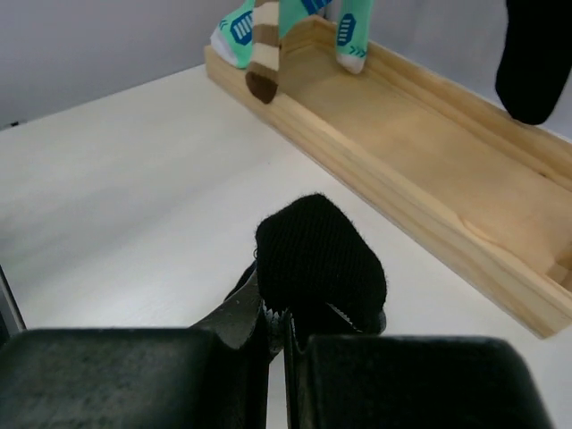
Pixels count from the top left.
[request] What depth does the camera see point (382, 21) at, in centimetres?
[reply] 69.6 cm
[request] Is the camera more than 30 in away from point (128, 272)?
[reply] No
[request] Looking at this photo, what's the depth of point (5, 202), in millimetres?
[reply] 385 mm
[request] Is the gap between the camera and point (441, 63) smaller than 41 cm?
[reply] No
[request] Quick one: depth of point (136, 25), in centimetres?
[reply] 56.5 cm
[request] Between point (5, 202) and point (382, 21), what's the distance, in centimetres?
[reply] 70.2 cm
